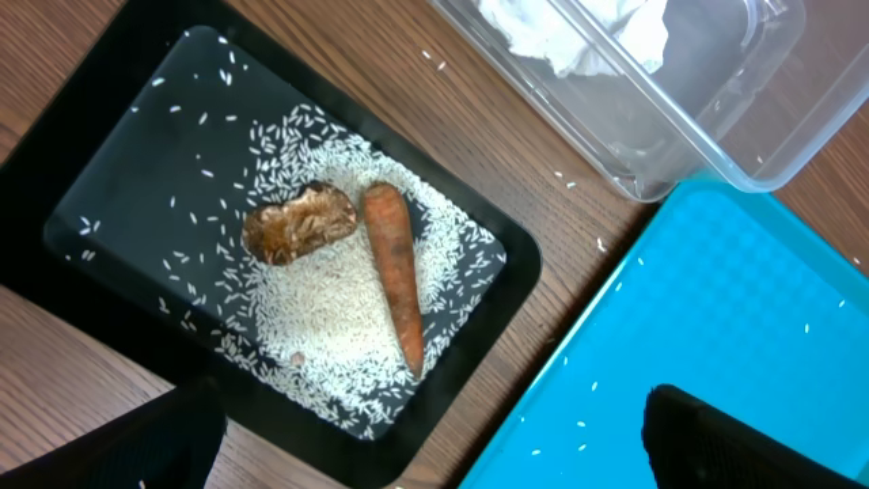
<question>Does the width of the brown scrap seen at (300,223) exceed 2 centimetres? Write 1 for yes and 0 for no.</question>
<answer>1</answer>
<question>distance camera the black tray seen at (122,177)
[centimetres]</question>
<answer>Depth: 26.3 centimetres.</answer>
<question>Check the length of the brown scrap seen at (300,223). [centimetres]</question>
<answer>around 6.6 centimetres</answer>
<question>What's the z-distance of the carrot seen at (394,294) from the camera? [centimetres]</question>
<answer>About 27.0 centimetres from the camera.</answer>
